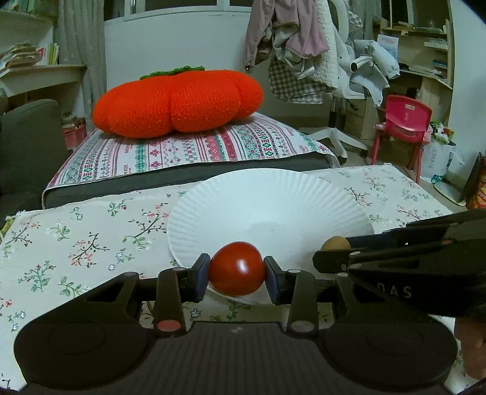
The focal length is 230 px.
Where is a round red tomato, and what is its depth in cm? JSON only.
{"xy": [236, 269], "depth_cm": 13.0}
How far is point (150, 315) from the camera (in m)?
0.170
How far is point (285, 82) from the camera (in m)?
1.086
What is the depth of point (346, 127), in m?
1.918
